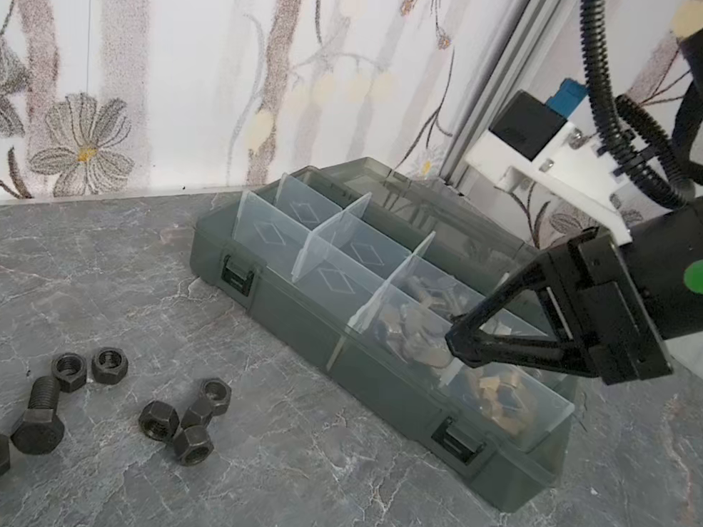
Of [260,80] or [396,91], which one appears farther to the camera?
[396,91]

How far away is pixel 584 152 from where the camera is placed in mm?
299

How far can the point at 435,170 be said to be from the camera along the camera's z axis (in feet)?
2.832

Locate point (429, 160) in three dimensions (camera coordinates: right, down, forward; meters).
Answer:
(0.116, -0.156, 0.839)

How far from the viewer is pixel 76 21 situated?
1.211ft

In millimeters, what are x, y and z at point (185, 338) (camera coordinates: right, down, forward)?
(-124, 52, 338)

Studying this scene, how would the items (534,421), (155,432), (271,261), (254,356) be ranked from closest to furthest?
(155,432) < (254,356) < (534,421) < (271,261)

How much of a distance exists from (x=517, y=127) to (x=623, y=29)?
0.512 metres

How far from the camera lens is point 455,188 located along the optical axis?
864 mm

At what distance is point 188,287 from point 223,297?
3.0cm

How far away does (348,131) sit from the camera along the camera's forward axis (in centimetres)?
67.2

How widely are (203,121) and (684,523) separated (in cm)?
52.0

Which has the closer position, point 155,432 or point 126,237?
point 155,432

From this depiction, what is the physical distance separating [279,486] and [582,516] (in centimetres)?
21.9

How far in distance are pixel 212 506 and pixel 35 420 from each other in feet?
0.350

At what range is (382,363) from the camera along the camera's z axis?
0.340 meters

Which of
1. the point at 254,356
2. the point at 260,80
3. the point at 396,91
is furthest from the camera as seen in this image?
the point at 396,91

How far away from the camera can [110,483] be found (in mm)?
237

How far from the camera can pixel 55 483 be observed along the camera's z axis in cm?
22.3

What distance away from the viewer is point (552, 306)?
0.293 m

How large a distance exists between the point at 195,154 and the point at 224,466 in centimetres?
35.2

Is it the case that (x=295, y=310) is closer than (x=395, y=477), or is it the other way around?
(x=395, y=477)

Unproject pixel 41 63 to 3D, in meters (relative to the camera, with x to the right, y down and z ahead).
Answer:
(-0.266, -0.163, 0.366)
